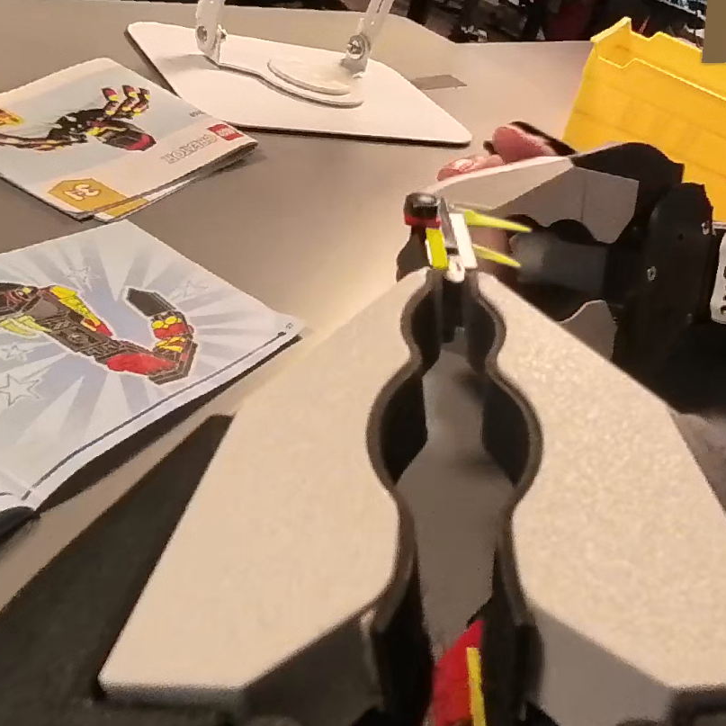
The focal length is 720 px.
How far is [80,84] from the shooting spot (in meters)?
0.420

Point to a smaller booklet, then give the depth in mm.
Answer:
[85,134], 391 mm

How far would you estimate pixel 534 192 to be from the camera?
22.9 cm

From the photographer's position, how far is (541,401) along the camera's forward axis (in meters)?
0.097

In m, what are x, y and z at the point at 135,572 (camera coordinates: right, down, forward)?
(-0.022, 0.021, 0.078)

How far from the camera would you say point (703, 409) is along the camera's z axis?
352mm

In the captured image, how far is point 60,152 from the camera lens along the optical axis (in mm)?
372

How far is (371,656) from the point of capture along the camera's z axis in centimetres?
7.0

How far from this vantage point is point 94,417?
0.797 feet

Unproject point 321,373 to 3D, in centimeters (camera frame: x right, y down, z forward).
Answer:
(-0.5, 0.2, 10.6)

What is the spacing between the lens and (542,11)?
4065 millimetres
